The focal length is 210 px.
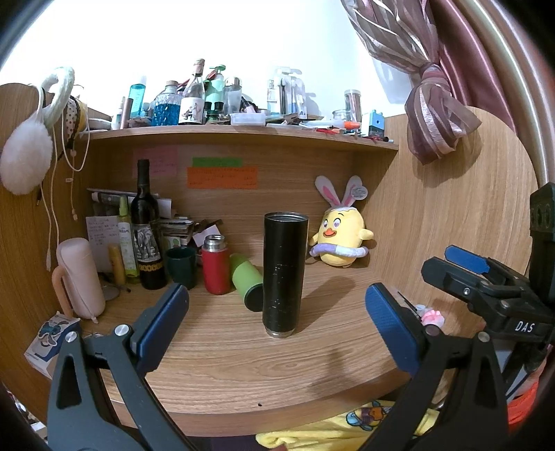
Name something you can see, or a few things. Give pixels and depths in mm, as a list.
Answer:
- red flask (215, 265): 426 mm
- green tumbler (247, 281): 406 mm
- tall black cup (284, 274): 295 mm
- dark wine bottle (146, 229): 389 mm
- desk (243, 364): 266 mm

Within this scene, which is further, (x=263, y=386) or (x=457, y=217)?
(x=457, y=217)

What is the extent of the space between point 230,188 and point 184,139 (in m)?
0.21

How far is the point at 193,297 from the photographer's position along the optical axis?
424 millimetres

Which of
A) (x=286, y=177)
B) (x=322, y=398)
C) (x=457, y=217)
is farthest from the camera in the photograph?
(x=286, y=177)

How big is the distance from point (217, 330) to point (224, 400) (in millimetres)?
147

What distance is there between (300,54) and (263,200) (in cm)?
52.9

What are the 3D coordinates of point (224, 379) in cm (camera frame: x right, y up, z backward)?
(-7.4, -21.4, -23.4)

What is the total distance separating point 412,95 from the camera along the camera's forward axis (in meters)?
0.29

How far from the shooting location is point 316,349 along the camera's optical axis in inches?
11.93

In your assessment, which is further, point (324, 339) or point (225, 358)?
point (324, 339)

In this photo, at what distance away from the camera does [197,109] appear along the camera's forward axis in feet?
1.20

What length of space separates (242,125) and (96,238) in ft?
1.42

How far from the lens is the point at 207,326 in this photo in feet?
1.12

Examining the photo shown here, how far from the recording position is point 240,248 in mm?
657

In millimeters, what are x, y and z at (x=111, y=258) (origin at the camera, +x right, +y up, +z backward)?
(-401, -80, -397)

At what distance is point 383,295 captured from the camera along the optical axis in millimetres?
92

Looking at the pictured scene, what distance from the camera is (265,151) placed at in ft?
1.97
